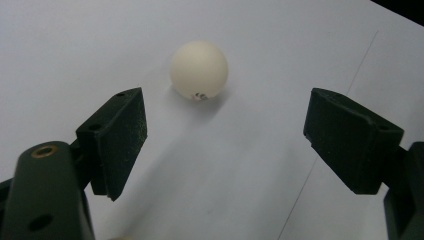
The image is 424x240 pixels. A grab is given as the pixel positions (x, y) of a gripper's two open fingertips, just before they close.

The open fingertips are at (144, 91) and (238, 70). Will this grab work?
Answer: Yes

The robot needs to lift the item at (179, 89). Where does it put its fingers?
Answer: [[155, 78], [237, 94]]

